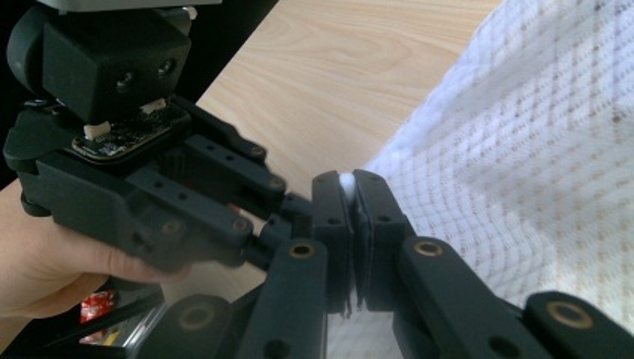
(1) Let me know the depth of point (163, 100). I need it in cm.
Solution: 12.3 centimeters
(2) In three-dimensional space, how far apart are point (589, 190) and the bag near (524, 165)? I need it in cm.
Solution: 2.4 centimeters
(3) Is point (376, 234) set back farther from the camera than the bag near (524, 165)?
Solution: no
